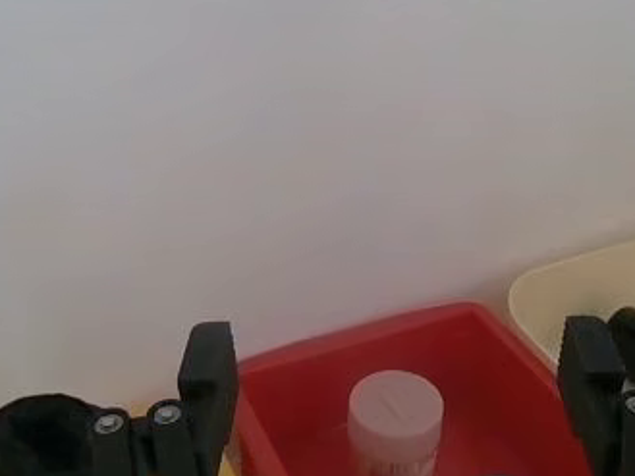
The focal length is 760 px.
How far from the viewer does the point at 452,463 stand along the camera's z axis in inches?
18.58

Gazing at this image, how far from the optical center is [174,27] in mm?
333

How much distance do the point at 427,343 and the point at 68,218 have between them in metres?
0.249

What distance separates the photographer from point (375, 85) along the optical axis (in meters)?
0.403

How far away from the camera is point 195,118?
357mm

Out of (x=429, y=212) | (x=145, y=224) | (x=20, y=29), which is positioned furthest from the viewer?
(x=429, y=212)

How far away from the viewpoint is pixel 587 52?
47.0cm

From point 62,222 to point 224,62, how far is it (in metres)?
0.101

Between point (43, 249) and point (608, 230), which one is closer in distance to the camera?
point (43, 249)

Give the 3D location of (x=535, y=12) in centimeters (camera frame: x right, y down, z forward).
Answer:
(12.5, -12.9, 43.4)

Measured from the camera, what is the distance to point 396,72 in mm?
406

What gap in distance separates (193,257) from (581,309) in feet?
1.038

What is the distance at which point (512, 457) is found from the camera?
0.476 meters

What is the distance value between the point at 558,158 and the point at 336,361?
0.668 ft

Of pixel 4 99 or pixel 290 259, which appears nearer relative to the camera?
pixel 4 99

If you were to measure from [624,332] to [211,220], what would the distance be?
0.939 ft

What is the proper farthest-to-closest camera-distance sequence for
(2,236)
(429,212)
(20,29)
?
(429,212)
(2,236)
(20,29)

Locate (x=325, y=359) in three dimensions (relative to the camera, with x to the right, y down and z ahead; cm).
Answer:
(0.5, 7.4, 45.8)

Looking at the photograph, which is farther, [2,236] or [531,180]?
[531,180]

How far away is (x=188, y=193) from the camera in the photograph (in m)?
0.371

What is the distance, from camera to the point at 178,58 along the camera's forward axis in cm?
34.0

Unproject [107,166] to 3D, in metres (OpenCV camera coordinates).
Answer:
(-0.092, -0.031, 0.343)

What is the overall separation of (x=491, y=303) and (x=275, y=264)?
0.646 ft
